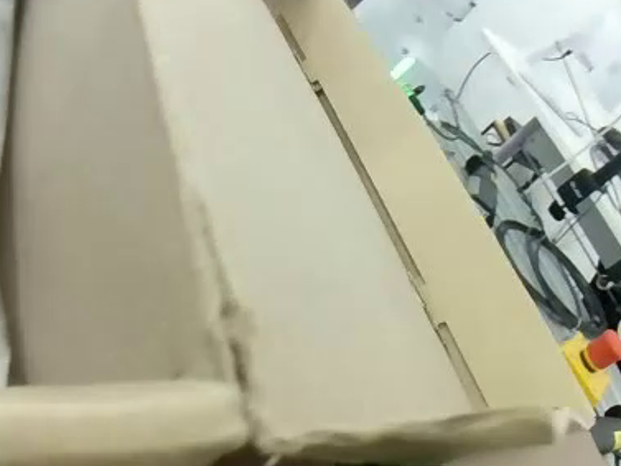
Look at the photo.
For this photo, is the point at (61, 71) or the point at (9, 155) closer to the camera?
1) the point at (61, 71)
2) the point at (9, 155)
1)
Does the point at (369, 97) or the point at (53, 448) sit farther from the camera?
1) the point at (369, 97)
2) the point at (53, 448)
1)
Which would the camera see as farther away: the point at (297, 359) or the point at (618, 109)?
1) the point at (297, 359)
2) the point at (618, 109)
2)
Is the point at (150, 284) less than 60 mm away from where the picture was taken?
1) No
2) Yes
1)
